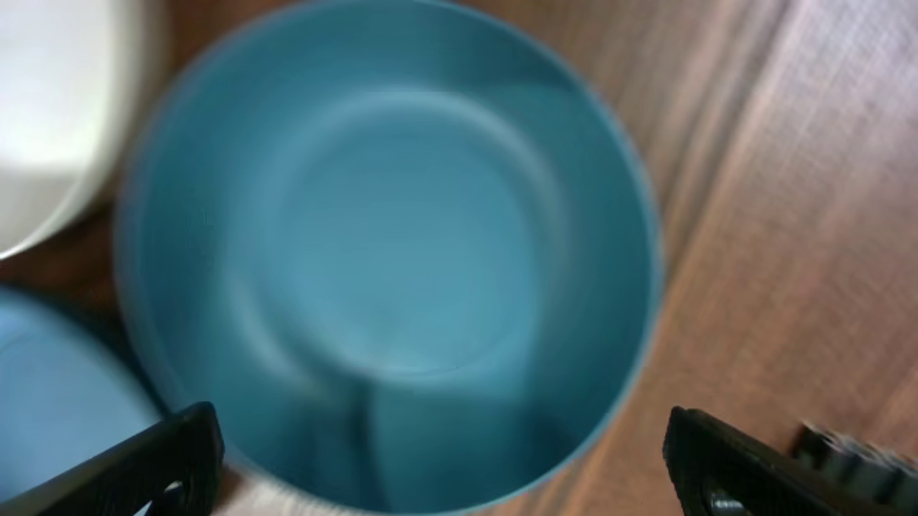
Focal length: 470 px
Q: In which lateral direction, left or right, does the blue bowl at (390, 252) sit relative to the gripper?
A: I'm going with left.
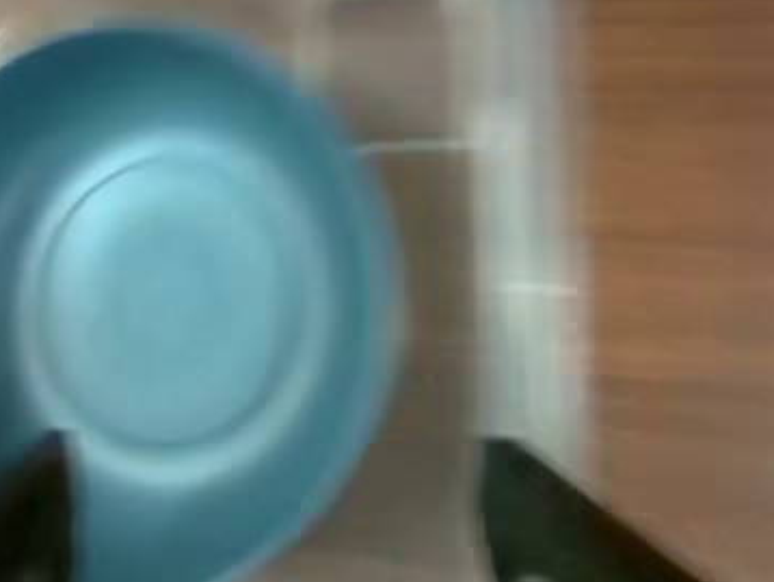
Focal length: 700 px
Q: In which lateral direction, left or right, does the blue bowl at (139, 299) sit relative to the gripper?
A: I'm going with left.
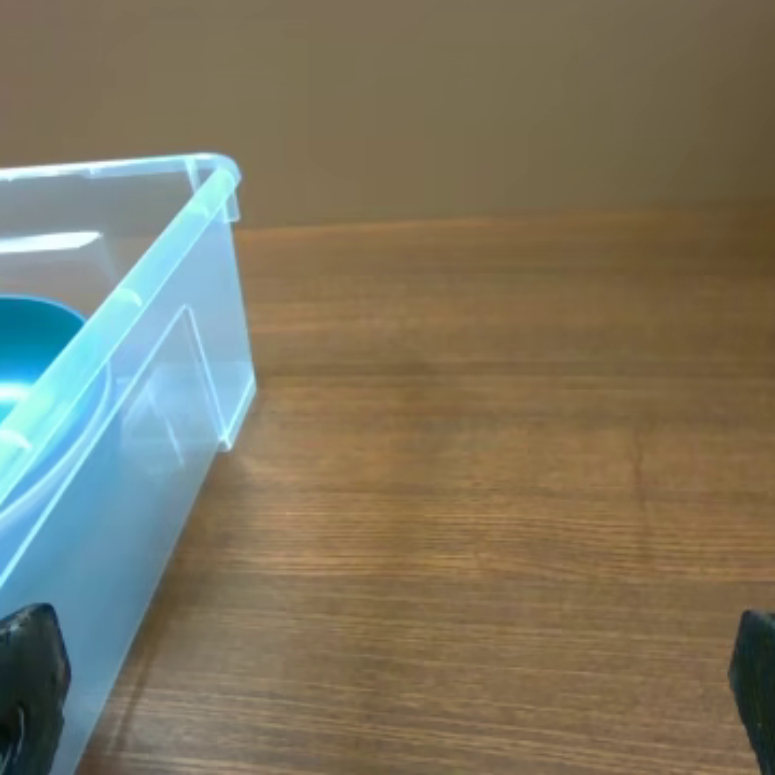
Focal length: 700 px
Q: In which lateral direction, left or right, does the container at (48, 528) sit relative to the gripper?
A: I'm going with left.
